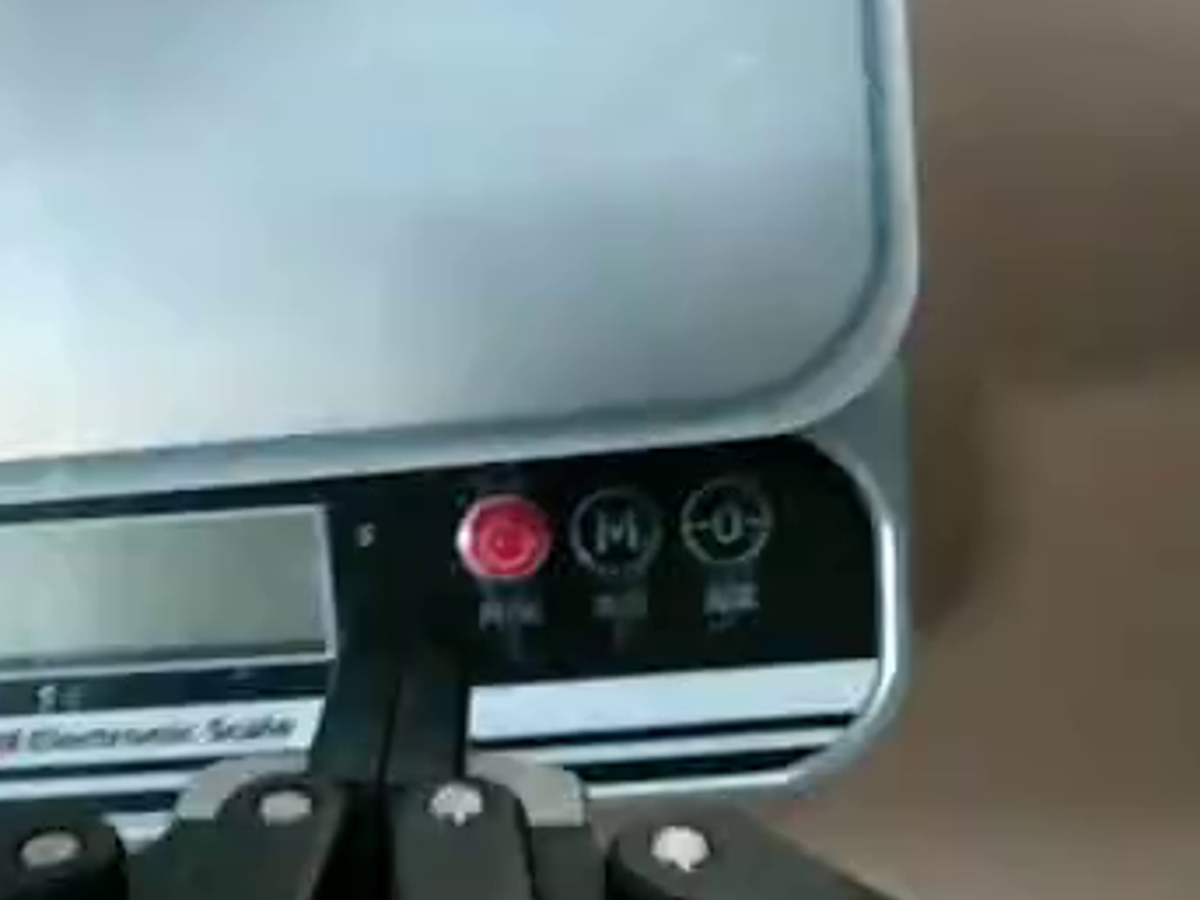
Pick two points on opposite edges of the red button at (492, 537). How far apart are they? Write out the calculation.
Actual span: about 1.2 cm
Opposite edges: (460, 537), (551, 537)
Span in the image = 551 - 460 = 91 px
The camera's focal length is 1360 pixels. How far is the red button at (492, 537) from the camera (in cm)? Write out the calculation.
Depth = focal length * actual span / span in the image = 1360 * 1.2 / 91 = 17.9 cm
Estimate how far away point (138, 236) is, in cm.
15.8
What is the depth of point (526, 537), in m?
0.18
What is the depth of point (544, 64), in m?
0.16
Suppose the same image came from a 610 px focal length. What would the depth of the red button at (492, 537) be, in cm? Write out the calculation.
Depth = focal length * actual span / span in the image = 610 * 1.2 / 91 = 8.0 cm
